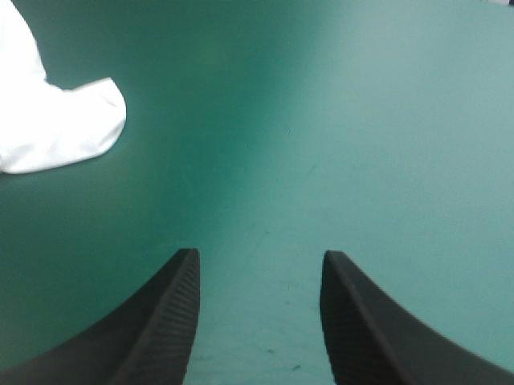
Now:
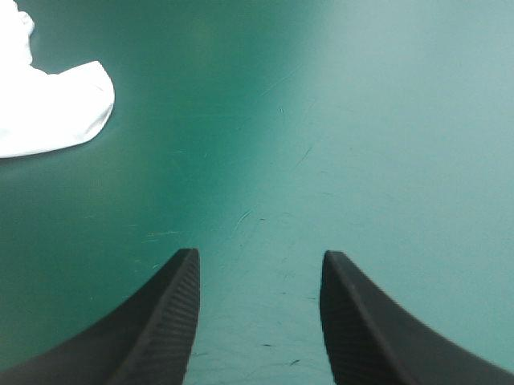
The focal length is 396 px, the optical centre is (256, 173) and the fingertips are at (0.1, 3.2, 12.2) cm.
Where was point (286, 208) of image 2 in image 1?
[291, 222]
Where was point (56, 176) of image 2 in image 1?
[71, 187]
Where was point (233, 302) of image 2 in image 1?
[238, 310]
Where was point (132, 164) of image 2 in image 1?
[142, 175]
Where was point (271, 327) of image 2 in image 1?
[275, 334]
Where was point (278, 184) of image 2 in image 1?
[283, 199]
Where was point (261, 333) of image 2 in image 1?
[264, 339]
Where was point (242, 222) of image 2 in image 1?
[249, 235]
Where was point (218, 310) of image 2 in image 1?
[223, 316]
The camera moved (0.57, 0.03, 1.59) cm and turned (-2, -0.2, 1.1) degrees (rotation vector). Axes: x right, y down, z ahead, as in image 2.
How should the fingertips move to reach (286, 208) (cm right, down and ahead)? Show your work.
Match in image 1: (291, 222)
Lens distortion: small
Corrected for the turn = (291, 222) rotated by (2, 0.2, -1.1) degrees = (293, 207)
Disparity in x = 293 − 286 = 7 px, too small to triangulate
Depth ≈ 30.7 cm
Right of the camera = (x − centre x) × depth / focal length = (286 − 256) × 30.7 / 396 = 2.3 cm
Down from the camera = (y − centre y) × depth / focal length = (208 − 173) × 30.7 / 396 = 2.7 cm
From the fingertips = (right, down, depth) − fingertips = (2.3, 2.7, 30.7) − (0.1, 3.2, 12.2) = (2.2, -0.5, 18.5) cm
Between the fingers? no
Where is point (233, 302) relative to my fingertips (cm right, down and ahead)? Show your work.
Match in image 1: (238, 310)
Lens distortion: small
Corrected for the turn = (238, 310) rotated by (2, 0.2, -1.1) degrees = (242, 295)
Disparity in x = 242 − 233 = 9 px, too small to triangulate
Depth ≈ 26.1 cm
Right of the camera = (x − centre x) × depth / focal length = (233 − 256) × 26.1 / 396 = -1.5 cm
Down from the camera = (y − centre y) × depth / focal length = (302 − 173) × 26.1 / 396 = 8.5 cm
From the fingertips = (right, down, depth) − fingertips = (-1.5, 8.5, 26.1) − (0.1, 3.2, 12.2) = (-1.6, 5.3, 13.9) cm
Between the fingers? no
